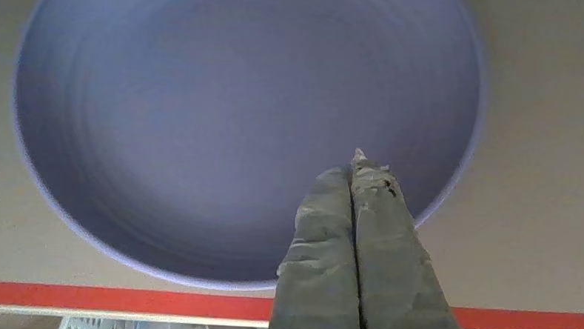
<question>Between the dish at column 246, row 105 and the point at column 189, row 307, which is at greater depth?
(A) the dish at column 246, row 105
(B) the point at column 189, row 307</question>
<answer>A</answer>
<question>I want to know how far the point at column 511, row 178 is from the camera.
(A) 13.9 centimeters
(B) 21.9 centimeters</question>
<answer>B</answer>
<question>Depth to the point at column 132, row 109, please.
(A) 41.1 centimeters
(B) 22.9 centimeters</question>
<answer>B</answer>
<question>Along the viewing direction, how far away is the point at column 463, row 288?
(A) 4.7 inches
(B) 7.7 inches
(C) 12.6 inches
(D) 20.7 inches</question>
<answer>B</answer>
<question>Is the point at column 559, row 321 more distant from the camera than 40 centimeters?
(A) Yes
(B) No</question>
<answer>B</answer>
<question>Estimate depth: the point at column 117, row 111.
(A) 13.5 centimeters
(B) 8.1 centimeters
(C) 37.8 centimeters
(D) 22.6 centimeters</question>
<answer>D</answer>
